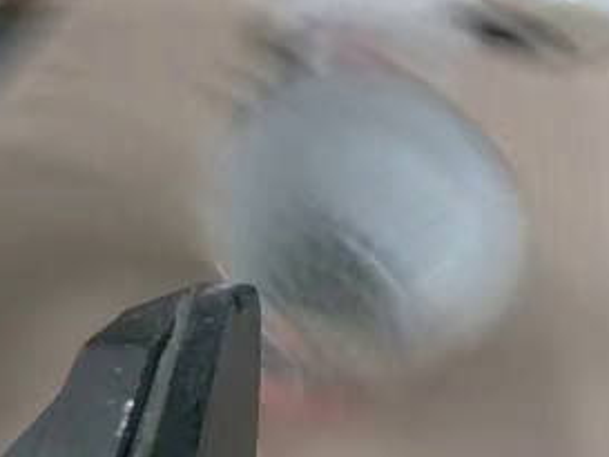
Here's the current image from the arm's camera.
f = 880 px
> Please tell me the depth of the point at (92, 417) as seen from the camera. Use a full sentence.
Relative to the camera, the point at (92, 417) sits at a depth of 2.8 inches.
> Who's farther from the camera here, the point at (242, 335) or the point at (175, 438)? Use a full sentence.
Looking at the point at (242, 335) and the point at (175, 438), the one further back is the point at (242, 335).
> How far away does the point at (179, 417) sit from the point where this was shot? Use a full sentence.
In this image, the depth of the point at (179, 417) is roughly 2.8 inches.
